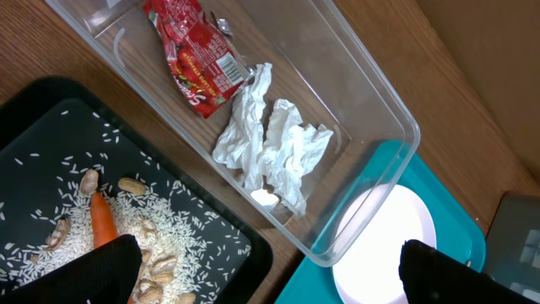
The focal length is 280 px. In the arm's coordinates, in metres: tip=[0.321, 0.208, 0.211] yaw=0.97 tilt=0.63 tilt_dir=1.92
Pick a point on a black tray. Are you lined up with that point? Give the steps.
Black tray: at (30, 117)
Spot straight below the gripper: (190, 191)
Error right in the picture: about -0.140 m
Error up in the picture: about 0.069 m
Picture right, in the arm's axes = (cos(yaw), sin(yaw)) = (cos(0.97), sin(0.97)) = (0.565, 0.825)
Picture up, in the arm's axes = (-sin(yaw), cos(yaw)) = (-0.825, 0.565)
Move = error right * picture right + error up * picture up = -0.140 * (0.565, 0.825) + 0.069 * (-0.825, 0.565) = (-0.136, -0.077) m
Goal = tip + move = (0.321, 0.208) + (-0.136, -0.077) = (0.185, 0.131) m
Length of the move = sqrt((-0.136)^2 + (-0.077)^2) = 0.156 m
Lined up (within 0.02 m)? 0.156 >= 0.02, so no
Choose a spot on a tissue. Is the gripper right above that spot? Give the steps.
Tissue: at (239, 147)
Spot straight below the gripper: (190, 191)
Error right in the picture: about 0.048 m
Error up in the picture: about 0.049 m
Picture right, in the arm's axes = (cos(yaw), sin(yaw)) = (cos(0.97), sin(0.97)) = (0.565, 0.825)
Picture up, in the arm's axes = (-sin(yaw), cos(yaw)) = (-0.825, 0.565)
Move = error right * picture right + error up * picture up = 0.048 * (0.565, 0.825) + 0.049 * (-0.825, 0.565) = (-0.013, 0.067) m
Goal = tip + move = (0.321, 0.208) + (-0.013, 0.067) = (0.308, 0.275) m
Length of the move = sqrt((-0.013)^2 + 0.067^2) = 0.068 m
Lined up (within 0.02 m)? 0.068 >= 0.02, so no
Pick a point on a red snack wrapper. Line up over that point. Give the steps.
Red snack wrapper: at (208, 75)
Spot straight below the gripper: (190, 191)
Error right in the picture: about 0.012 m
Error up in the picture: about 0.120 m
Picture right, in the arm's axes = (cos(yaw), sin(yaw)) = (cos(0.97), sin(0.97)) = (0.565, 0.825)
Picture up, in the arm's axes = (-sin(yaw), cos(yaw)) = (-0.825, 0.565)
Move = error right * picture right + error up * picture up = 0.012 * (0.565, 0.825) + 0.120 * (-0.825, 0.565) = (-0.092, 0.078) m
Goal = tip + move = (0.321, 0.208) + (-0.092, 0.078) = (0.229, 0.286) m
Length of the move = sqrt((-0.092)^2 + 0.078^2) = 0.121 m
Already lined up (within 0.02 m)? 0.121 >= 0.02, so no
